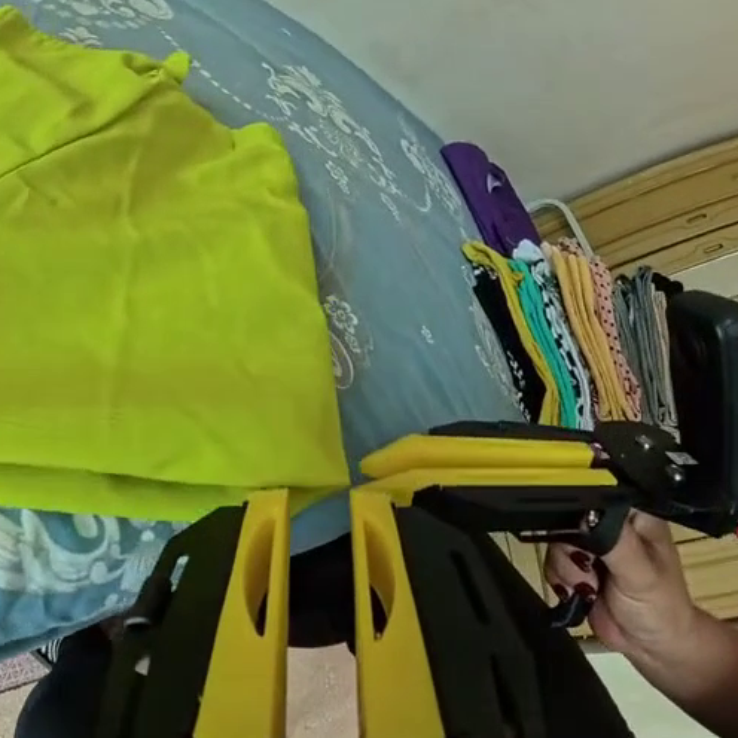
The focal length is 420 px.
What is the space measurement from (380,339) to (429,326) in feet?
0.442

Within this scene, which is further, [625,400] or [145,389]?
[625,400]

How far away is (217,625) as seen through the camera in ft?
0.218

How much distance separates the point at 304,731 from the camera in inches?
27.86

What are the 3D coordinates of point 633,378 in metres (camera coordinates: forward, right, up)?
(0.714, 0.489, 0.014)

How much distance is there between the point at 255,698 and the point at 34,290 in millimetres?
209

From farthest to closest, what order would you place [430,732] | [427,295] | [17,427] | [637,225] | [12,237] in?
[637,225]
[427,295]
[12,237]
[17,427]
[430,732]

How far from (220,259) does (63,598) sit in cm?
22.9

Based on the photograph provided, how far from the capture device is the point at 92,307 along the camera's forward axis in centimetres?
19.0

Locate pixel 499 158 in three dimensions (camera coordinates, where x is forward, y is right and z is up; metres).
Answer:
(1.467, 0.474, 0.792)

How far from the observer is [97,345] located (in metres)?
0.182

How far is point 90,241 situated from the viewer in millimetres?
205

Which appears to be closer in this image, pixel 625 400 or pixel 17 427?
pixel 17 427

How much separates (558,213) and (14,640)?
2.051 metres

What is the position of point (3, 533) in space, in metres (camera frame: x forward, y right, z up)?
(0.115, -0.143, -0.053)

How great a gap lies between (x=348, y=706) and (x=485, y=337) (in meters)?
0.936

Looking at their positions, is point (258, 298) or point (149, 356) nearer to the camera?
point (149, 356)

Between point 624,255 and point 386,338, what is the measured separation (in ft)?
5.246

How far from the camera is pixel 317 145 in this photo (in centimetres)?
54.5

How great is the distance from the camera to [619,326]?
965 millimetres

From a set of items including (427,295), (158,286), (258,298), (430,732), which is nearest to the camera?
(430,732)

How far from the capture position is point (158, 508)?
16.6cm

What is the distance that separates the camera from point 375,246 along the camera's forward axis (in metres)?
0.532
